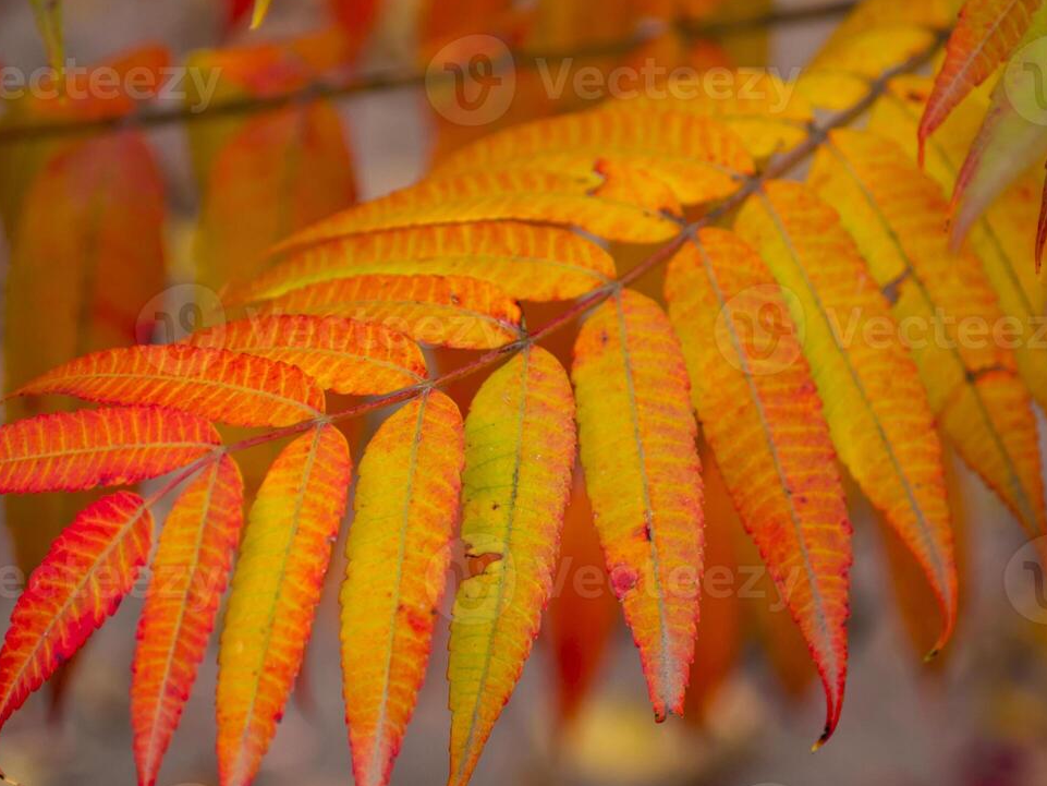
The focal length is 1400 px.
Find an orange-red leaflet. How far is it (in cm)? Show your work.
Location: (766, 440)
Opposite edges: (698, 233), (832, 728)
Size in pixels = √((832 − 698)² + (728 − 233)²) = 513 px
True size ≈ 8.7 cm
Distance from the camera = focal length × true size ÷ size in pixels = 1400 × 8.7 ÷ 513 = 23.7 cm
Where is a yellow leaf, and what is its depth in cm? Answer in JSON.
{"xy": [506, 543], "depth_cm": 22.6}
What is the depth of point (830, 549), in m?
0.231
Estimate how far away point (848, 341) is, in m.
0.254
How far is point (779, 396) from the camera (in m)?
0.243
